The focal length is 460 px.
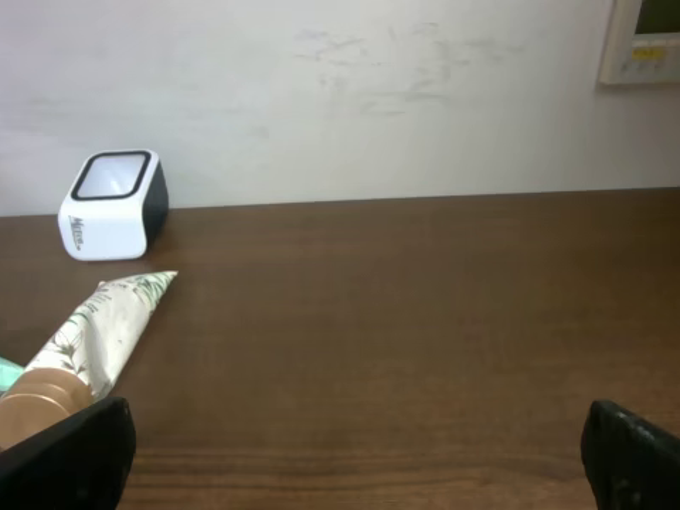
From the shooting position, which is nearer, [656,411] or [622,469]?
[622,469]

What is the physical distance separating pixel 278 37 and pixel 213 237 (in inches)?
9.67

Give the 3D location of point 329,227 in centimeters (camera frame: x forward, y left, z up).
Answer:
(56.5, 1.3, 3.4)

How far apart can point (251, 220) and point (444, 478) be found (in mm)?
411

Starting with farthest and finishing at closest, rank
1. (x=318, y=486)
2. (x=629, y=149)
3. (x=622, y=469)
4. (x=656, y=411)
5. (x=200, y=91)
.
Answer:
(x=629, y=149) > (x=200, y=91) > (x=656, y=411) > (x=318, y=486) > (x=622, y=469)

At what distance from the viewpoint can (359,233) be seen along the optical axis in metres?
0.55

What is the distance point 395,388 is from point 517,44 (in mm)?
438

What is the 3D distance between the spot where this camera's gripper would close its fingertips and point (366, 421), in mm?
225

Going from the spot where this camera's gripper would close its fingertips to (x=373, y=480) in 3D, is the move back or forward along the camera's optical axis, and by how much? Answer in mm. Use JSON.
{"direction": "forward", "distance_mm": 174}

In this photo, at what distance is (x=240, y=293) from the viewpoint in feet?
1.47

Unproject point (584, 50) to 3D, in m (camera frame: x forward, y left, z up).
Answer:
(0.539, -0.294, 0.247)

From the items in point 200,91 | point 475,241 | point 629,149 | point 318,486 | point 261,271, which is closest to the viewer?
point 318,486

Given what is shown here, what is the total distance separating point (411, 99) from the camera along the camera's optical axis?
569 millimetres

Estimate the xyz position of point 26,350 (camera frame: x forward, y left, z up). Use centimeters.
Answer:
(38.9, 26.1, -8.0)

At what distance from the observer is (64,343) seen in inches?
12.68

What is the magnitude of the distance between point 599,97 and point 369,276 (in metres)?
0.39

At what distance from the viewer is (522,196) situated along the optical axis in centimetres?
62.3

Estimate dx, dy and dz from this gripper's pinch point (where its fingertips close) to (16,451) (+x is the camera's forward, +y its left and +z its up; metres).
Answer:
(-0.024, 0.052, 0.005)

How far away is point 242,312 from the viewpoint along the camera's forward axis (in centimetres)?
42.1

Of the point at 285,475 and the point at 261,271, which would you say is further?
the point at 261,271

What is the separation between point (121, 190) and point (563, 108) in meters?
0.54

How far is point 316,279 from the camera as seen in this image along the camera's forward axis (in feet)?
1.52

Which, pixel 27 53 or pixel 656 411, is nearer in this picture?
pixel 656 411

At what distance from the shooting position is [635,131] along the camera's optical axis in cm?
58.8

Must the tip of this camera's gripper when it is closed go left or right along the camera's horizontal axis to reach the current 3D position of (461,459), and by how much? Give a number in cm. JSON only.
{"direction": "right", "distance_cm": 7.1}

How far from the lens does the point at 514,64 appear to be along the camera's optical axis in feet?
1.79

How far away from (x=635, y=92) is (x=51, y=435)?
27.00 inches
